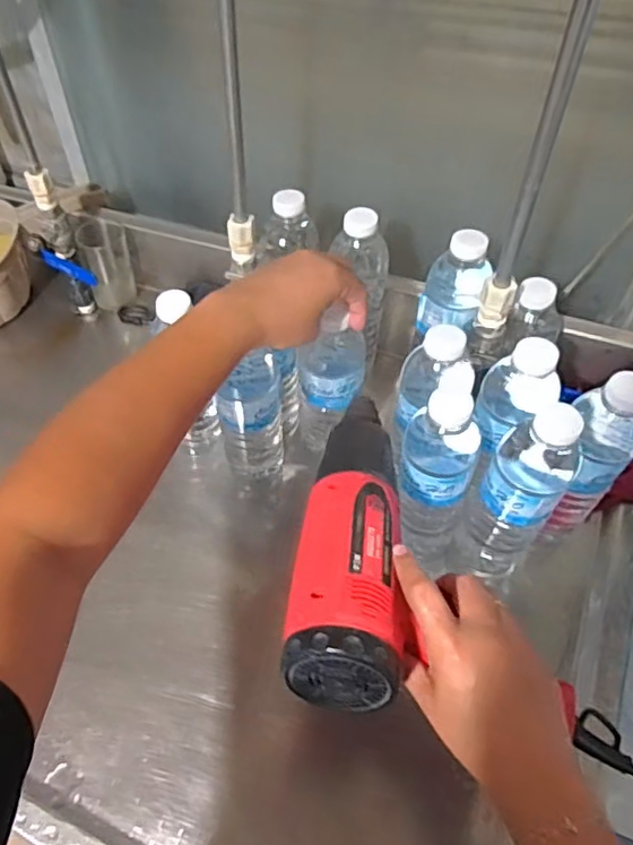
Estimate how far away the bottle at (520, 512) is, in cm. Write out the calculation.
Endpoints: (571, 404), (470, 574)
True size ≈ 16.5 cm
Apparent size = sqrt((571 - 470)^2 + (574 - 404)^2) = 198 px
Focal length ≈ 640 px
Depth = focal length * true size / apparent size = 640 * 16.5 / 198 = 53.3 cm
